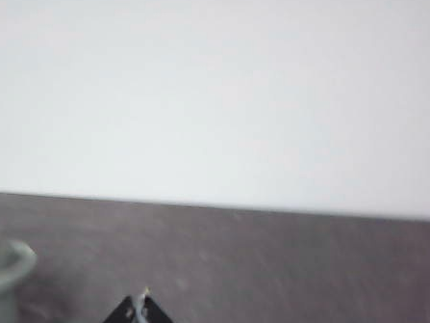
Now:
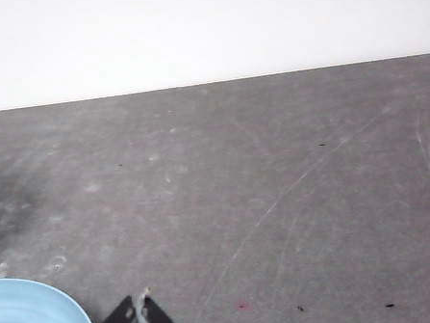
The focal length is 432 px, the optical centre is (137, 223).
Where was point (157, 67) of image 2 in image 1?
[196, 187]
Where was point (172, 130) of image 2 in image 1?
[203, 256]
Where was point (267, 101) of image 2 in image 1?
[294, 242]
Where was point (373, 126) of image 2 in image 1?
[390, 297]
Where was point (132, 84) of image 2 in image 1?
[171, 196]
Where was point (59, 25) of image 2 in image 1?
[115, 138]
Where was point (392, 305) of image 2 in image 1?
out of view
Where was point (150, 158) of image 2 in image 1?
[180, 284]
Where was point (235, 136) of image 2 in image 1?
[260, 277]
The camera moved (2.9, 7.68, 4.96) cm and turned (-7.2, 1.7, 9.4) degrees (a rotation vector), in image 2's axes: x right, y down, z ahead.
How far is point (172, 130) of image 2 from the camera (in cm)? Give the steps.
In image 1: (203, 256)
Lens distortion: small
Without the rotation = (203, 256) rotated by (7.2, -1.7, -9.4) degrees = (190, 192)
Parallax in y = 192 − 130 = 62 px
Pixels from centre = 192 − 223 = -31 px
Depth = (focal length × move down − pixels from centre × move ahead) ÷ parallax = (432 × 7.68 − (-31) × 4.96) ÷ 62 = (3317.76 − (-153.76)) ÷ 62 = 3471.52 ÷ 62 = 56.0 cm
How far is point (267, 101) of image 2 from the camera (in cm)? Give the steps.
In image 1: (294, 242)
Lens distortion: small
Without the rotation = (294, 242) rotated by (7.2, -1.7, -9.4) degrees = (277, 163)
Parallax in y = 163 − 101 = 62 px
Pixels from centre = 163 − 223 = -60 px
Depth = (focal length × move down − pixels from centre × move ahead) ÷ parallax = (432 × 7.68 − (-60) × 4.96) ÷ 62 = (3317.76 − (-297.6)) ÷ 62 = 3615.36 ÷ 62 = 58.3 cm
